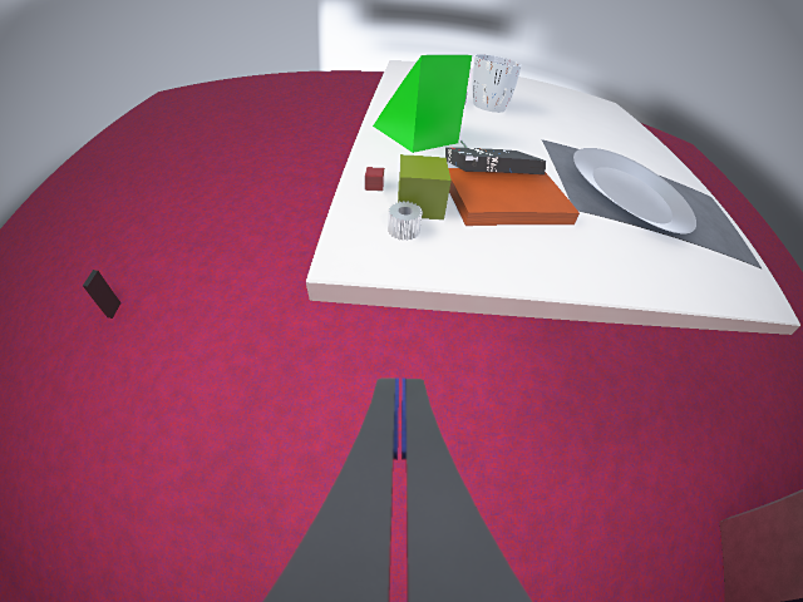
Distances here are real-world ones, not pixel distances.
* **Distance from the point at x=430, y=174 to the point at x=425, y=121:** 152 mm
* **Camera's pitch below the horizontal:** 51°
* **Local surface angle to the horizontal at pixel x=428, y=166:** 0°
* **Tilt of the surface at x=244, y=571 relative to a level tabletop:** 0°
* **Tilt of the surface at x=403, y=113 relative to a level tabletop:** 90°
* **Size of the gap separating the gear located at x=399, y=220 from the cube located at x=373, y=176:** 55 mm
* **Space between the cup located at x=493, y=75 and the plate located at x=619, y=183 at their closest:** 185 mm
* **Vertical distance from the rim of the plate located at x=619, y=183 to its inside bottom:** 16 mm
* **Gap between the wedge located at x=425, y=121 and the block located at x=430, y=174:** 102 mm
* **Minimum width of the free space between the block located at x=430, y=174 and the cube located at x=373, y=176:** 17 mm
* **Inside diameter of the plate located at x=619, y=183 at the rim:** 219 mm
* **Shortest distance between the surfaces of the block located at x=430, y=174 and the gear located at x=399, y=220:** 5 mm
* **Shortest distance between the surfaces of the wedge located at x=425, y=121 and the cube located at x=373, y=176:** 89 mm
